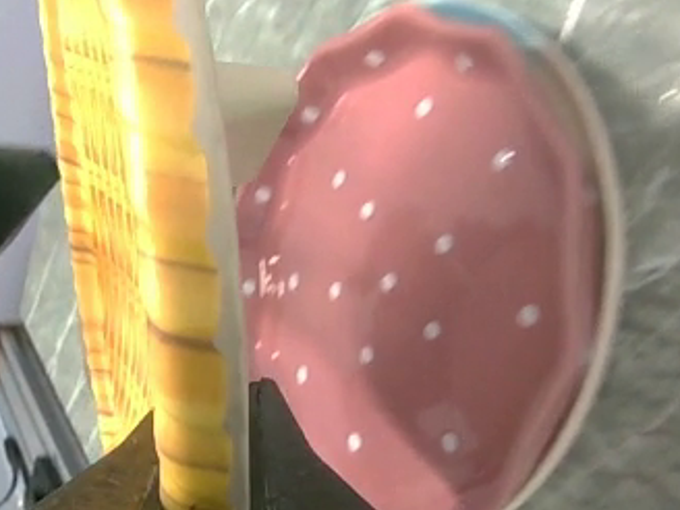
### The point at (347, 459) and the point at (593, 187): which is further from the camera?
A: the point at (347, 459)
B: the point at (593, 187)
A

### Depth-wise, the point at (434, 158) or the point at (674, 484): which comes first?
A: the point at (674, 484)
B: the point at (434, 158)
A

### how about the point at (13, 297), is it farther than 1 metre from the camera
A: No
B: Yes
A

### quick q: the point at (658, 363) under 0.2 metres from the cam?
A: No
B: Yes
A

### What's the distance to the point at (187, 341) from the camera position?
A: 0.148 metres
B: 0.078 metres
C: 0.021 metres
D: 0.041 metres
B

### Straight-line distance, the point at (593, 187) to the point at (658, 363)?
A: 0.101 metres
B: 0.053 metres
B

